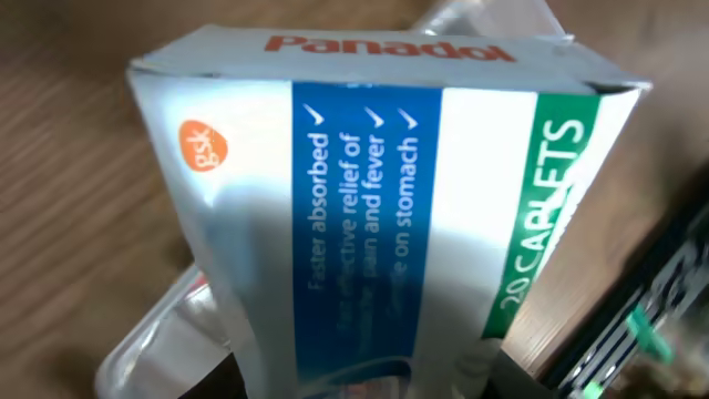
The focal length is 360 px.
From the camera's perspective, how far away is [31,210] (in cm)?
23.6

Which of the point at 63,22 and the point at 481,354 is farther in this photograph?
the point at 63,22

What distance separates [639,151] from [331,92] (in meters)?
0.45

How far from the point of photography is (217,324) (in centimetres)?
28.2

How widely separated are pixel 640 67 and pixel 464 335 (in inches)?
16.87

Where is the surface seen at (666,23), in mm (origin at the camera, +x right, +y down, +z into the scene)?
(311, -178, 359)

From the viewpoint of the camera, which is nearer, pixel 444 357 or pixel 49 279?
pixel 444 357

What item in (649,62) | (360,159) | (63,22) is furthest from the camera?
(649,62)

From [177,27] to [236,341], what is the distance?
0.836 ft

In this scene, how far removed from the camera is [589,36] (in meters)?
0.34

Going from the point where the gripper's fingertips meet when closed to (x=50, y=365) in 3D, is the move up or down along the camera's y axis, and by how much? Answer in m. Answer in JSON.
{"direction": "down", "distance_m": 0.083}

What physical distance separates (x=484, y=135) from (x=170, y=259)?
0.896ft

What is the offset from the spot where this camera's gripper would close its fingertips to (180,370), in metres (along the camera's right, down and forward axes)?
(-0.138, 0.100, 0.184)

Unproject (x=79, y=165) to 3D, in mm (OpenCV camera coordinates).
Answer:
(-188, -24, 240)

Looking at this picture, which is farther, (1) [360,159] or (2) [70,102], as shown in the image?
(2) [70,102]

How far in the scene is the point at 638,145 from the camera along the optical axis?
37.1cm

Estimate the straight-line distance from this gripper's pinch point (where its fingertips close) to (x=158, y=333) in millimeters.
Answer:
241

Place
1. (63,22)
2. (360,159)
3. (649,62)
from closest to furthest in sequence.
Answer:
(360,159), (63,22), (649,62)

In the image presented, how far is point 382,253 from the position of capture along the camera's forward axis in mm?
54

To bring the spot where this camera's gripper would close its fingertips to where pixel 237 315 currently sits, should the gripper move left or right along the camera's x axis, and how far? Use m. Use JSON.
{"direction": "left", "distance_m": 0.019}

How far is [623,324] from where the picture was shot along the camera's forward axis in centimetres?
38.3

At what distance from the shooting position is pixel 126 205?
9.93 inches

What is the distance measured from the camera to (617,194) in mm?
373

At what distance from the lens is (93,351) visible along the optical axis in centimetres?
26.0

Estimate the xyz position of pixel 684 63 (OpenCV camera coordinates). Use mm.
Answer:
(341, -143, 372)

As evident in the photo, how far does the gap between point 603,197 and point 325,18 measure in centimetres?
32.4

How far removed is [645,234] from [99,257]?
51.9cm
